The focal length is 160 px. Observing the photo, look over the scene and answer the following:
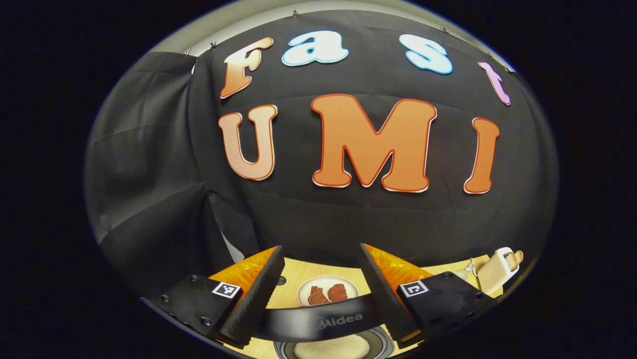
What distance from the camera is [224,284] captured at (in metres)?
0.06

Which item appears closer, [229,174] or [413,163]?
[413,163]

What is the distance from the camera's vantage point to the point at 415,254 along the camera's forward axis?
48.3 cm

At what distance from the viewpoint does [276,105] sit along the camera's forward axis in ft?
1.52

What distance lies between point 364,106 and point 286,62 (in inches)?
13.16

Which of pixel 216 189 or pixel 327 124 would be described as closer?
pixel 327 124

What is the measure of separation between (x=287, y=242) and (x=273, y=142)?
507mm

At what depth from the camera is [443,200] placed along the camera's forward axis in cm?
39.6

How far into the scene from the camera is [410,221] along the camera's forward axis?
0.45 metres

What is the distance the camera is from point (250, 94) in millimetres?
480

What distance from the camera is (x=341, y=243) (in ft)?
1.90

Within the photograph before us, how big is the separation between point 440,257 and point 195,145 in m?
1.32

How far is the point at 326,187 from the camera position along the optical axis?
515mm

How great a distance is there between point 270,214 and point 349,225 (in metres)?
0.34

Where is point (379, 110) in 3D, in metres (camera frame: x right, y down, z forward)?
(0.171, -0.224, 0.377)

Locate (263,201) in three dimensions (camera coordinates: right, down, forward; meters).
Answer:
(-0.232, 0.094, 0.645)

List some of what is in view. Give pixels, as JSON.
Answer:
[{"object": "rice cooker", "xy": [318, 319]}]

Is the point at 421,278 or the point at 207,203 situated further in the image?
the point at 207,203
